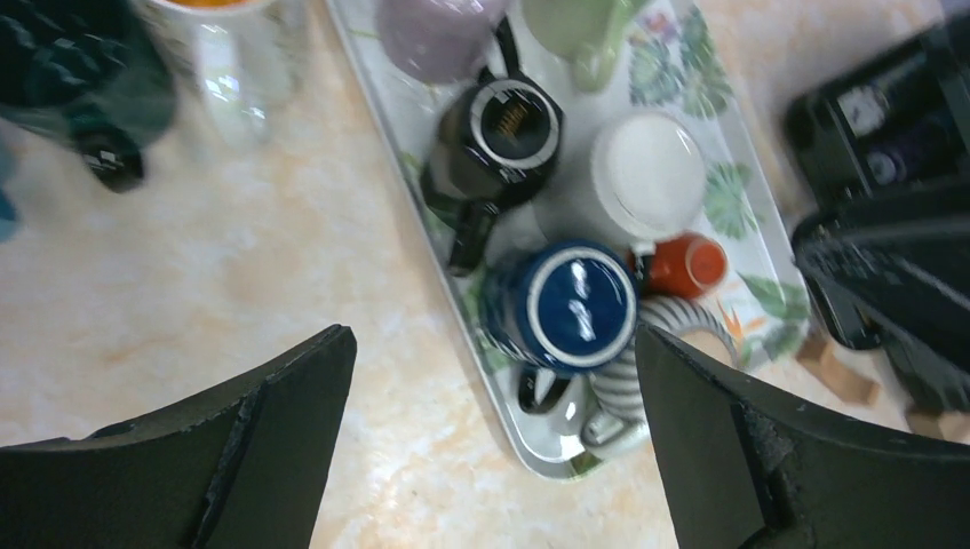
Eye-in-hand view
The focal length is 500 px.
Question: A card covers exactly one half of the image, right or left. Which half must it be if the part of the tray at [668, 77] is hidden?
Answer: Right.

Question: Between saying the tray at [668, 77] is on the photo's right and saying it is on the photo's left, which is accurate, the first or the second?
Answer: The first.

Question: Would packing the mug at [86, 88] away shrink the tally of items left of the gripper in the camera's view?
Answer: Yes.

